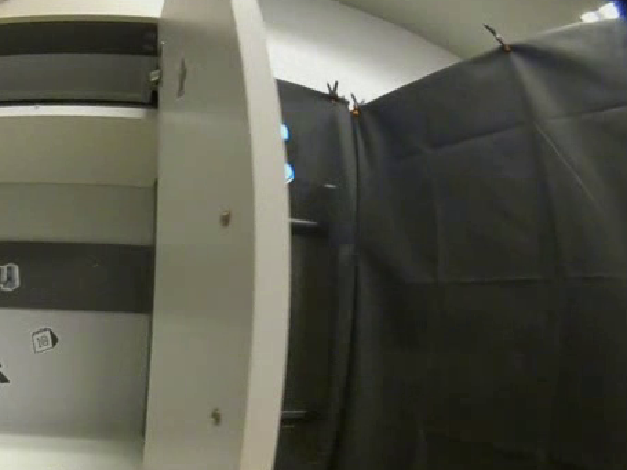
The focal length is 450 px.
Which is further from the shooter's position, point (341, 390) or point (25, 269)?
point (341, 390)

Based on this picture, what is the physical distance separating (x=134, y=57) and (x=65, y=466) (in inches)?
25.22

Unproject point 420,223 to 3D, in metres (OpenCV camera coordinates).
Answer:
(0.295, -0.045, 1.178)

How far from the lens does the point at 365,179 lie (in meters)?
1.387

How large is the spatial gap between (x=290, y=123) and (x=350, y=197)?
1.003ft

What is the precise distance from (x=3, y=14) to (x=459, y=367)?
3.631 feet

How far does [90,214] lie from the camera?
0.654 m

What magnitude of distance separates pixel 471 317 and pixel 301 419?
1.794 ft

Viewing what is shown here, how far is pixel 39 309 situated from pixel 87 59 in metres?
0.456

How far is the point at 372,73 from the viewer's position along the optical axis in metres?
2.060

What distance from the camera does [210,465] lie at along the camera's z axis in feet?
0.590

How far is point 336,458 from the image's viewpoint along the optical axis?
1119 millimetres

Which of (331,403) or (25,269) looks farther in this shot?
(331,403)

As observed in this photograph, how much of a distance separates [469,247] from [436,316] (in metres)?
0.203

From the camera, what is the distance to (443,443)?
0.920m

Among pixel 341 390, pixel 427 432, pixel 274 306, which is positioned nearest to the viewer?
pixel 274 306

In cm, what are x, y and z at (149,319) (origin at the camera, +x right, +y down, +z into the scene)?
(-26.3, 15.4, 66.1)

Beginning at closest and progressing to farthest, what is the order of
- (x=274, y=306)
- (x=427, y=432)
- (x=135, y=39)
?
(x=274, y=306), (x=135, y=39), (x=427, y=432)

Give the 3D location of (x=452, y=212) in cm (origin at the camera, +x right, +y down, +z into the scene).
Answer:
(36.6, -7.9, 110.5)

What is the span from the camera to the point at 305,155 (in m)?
1.326

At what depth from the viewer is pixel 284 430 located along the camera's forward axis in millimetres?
1071

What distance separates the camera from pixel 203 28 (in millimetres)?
267

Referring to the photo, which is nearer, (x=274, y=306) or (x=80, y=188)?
(x=274, y=306)
